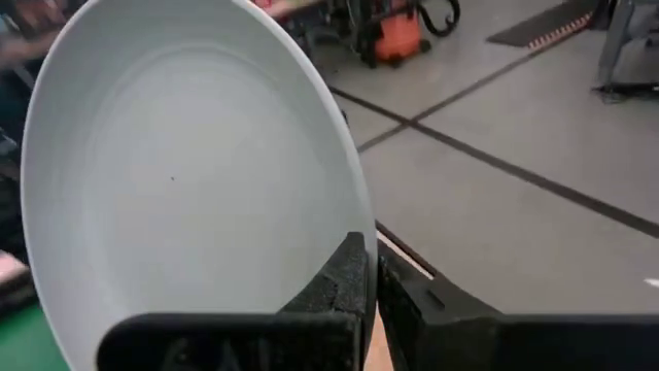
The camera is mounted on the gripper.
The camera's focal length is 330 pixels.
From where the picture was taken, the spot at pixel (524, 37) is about 2.7 m away.
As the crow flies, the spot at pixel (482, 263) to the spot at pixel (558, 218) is 0.4 m.
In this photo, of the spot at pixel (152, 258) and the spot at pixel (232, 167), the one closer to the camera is the spot at pixel (232, 167).
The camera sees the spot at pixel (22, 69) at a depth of 1.9 m.
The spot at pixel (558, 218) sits 1.4 m from the camera.
